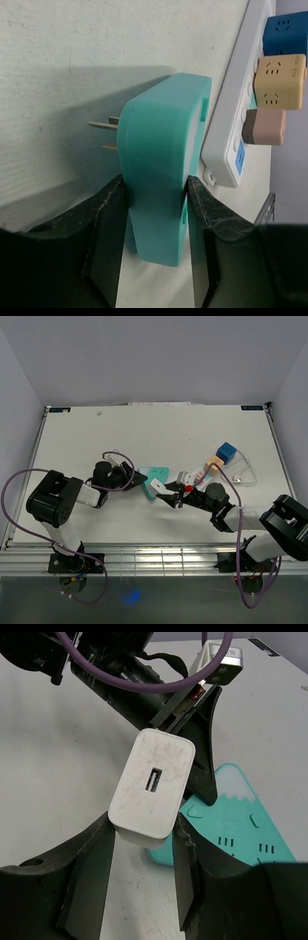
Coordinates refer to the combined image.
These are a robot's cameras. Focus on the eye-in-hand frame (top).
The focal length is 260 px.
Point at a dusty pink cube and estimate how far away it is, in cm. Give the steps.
Pixel: (264, 126)
Edges: (244, 125), (285, 128)
Size in the image = sqrt((285 - 244)^2 + (128 - 125)^2) = 41 px
True size ≈ 4.7 cm
Distance = focal length * true size / size in the image = 260 * 4.7 / 41 = 29.8 cm
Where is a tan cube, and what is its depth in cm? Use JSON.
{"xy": [281, 81], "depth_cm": 33.2}
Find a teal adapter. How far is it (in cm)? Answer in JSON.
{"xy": [159, 156], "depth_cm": 11.2}
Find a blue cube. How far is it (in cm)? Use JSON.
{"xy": [288, 33], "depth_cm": 36.3}
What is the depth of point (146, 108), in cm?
11.2
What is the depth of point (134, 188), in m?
0.131
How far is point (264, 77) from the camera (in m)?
0.344
